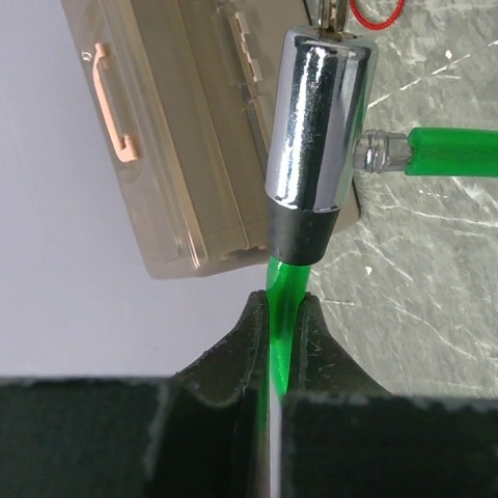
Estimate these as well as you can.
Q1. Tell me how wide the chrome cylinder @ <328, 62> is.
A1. 2.0 centimeters or so.

